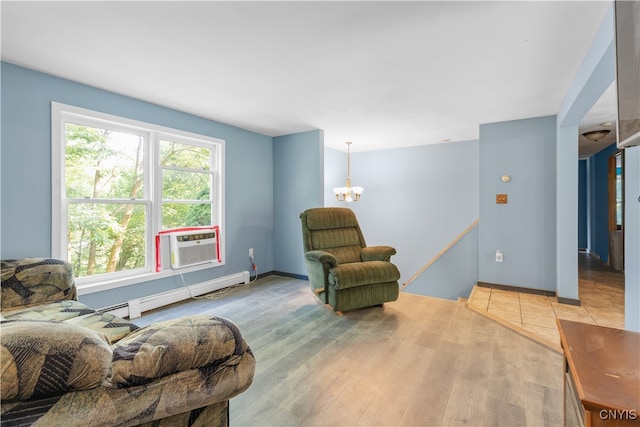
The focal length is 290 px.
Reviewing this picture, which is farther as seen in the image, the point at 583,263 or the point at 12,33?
the point at 583,263

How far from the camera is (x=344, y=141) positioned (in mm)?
5035

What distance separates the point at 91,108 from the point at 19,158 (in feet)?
2.35

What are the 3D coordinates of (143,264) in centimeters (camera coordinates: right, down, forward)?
(-193, 56, 317)

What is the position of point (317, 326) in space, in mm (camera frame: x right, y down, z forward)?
(-23, 1043, 2674)

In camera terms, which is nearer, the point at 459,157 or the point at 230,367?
the point at 230,367

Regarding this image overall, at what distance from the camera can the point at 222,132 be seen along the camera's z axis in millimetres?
3893

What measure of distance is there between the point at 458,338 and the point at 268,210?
3.13m

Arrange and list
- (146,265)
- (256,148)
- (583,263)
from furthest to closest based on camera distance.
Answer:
1. (583,263)
2. (256,148)
3. (146,265)

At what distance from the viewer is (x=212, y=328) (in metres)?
0.81

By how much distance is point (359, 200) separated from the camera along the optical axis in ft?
20.1

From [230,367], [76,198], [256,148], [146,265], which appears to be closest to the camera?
[230,367]

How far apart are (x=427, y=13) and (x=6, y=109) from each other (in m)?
3.08

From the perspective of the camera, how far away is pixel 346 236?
11.9 ft

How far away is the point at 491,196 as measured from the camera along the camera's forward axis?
12.5ft

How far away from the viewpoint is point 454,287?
4.51 meters

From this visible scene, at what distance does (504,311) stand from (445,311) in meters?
0.59

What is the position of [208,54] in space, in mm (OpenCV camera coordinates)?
(-818, -1166, 2125)

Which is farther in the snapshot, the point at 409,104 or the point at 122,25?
the point at 409,104

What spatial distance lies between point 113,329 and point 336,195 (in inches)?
172

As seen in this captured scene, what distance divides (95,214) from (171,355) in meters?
2.78

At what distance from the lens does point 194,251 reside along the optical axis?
136 inches

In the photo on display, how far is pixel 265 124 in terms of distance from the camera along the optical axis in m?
3.94
